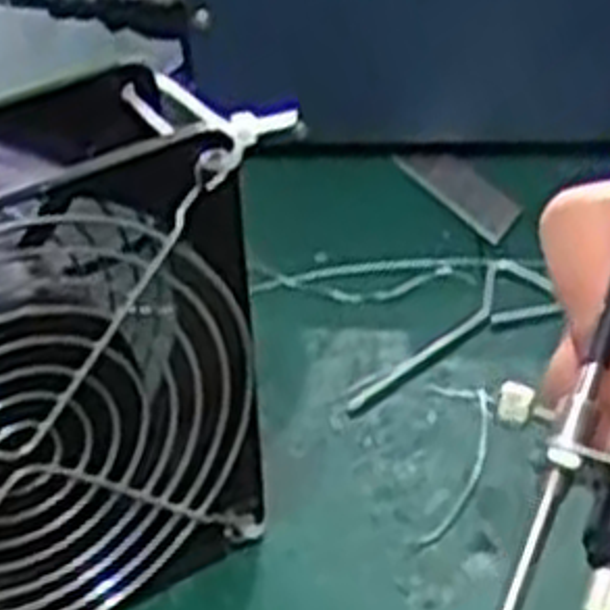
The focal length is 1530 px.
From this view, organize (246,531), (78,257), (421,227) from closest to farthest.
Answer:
(78,257) < (246,531) < (421,227)

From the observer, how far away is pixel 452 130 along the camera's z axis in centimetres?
52.2

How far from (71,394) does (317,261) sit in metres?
0.158

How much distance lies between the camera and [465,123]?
1.720ft

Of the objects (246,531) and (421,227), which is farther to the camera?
(421,227)

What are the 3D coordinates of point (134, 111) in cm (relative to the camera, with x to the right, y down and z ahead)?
(-3.8, -4.3, 34.2)

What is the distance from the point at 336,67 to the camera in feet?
1.645

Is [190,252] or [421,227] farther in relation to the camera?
[421,227]

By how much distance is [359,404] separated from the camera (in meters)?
0.422

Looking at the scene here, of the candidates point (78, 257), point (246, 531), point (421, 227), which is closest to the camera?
point (78, 257)

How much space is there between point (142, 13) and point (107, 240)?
0.212 metres

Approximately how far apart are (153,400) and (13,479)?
0.116 ft

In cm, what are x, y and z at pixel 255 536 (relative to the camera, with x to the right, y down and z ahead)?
(-1.3, 5.8, 38.4)

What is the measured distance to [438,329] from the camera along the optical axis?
442 mm

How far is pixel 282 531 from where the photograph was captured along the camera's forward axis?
0.388 meters

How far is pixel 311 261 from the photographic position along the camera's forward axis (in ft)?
1.534

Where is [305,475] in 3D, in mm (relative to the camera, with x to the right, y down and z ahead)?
(0, 45, 403)

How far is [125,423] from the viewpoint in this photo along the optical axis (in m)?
0.338

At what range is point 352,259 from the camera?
0.470m

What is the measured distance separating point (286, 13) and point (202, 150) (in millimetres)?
184

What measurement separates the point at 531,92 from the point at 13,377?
26.5cm
